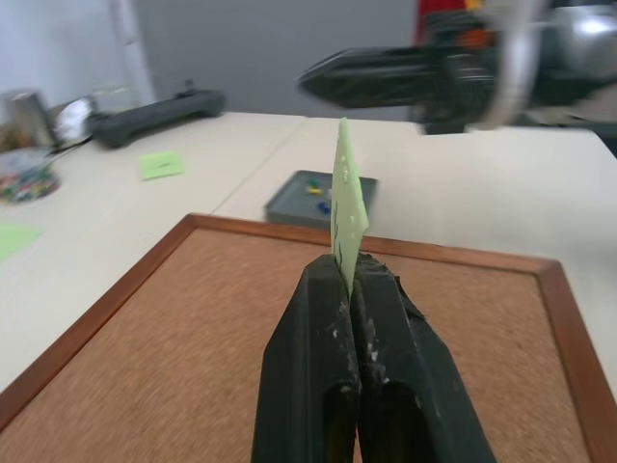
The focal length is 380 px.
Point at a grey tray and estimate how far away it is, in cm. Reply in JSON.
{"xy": [292, 206], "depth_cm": 36.3}
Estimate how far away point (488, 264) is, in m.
0.264
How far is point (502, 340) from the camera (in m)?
0.212
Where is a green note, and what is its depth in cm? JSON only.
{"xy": [161, 164], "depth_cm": 49.5}
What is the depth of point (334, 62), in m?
0.187
